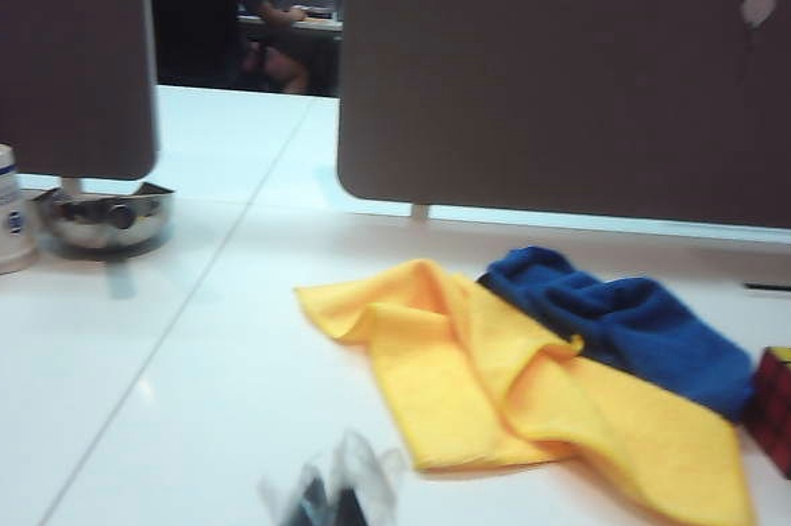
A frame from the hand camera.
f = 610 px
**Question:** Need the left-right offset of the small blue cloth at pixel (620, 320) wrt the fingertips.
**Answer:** right: 18.2 centimeters

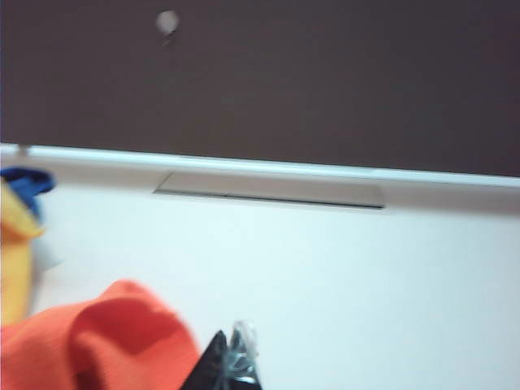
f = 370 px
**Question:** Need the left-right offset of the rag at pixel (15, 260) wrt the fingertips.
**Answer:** left: 23.7 centimeters

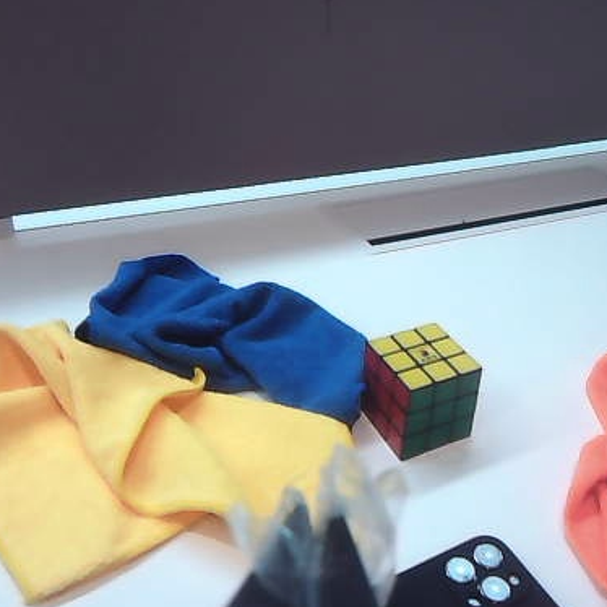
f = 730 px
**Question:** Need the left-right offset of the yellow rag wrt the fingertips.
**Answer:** left: 19.2 centimeters

